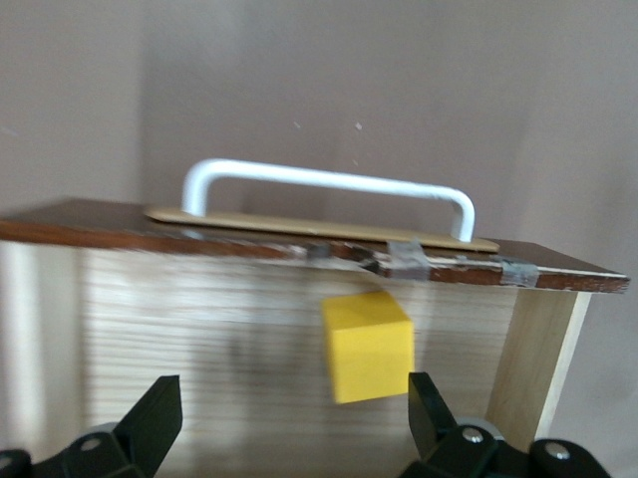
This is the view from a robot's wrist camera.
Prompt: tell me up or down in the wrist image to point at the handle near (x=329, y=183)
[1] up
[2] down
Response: 1

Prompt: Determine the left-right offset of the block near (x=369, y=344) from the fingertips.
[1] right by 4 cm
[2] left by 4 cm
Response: 1

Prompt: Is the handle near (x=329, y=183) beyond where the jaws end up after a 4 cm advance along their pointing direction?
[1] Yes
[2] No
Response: 1

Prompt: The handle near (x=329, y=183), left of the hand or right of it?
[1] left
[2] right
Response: 2

